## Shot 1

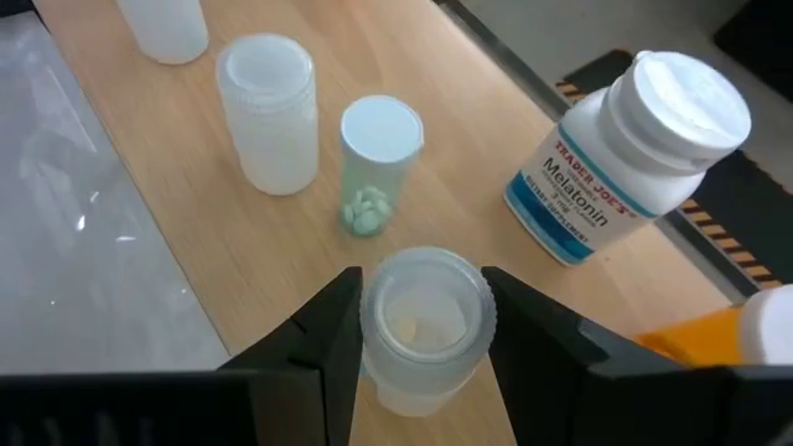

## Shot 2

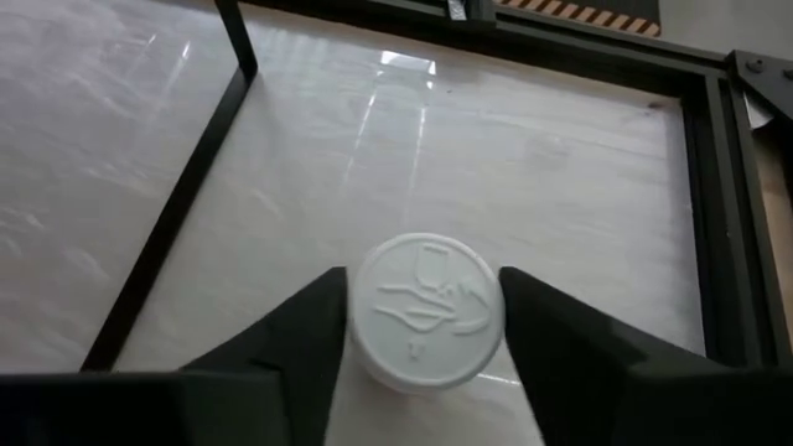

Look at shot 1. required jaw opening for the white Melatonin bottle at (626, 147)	4.7 centimeters.
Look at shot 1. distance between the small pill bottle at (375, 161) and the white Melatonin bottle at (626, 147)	7.8 centimeters.
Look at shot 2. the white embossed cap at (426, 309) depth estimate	9.5 centimeters.
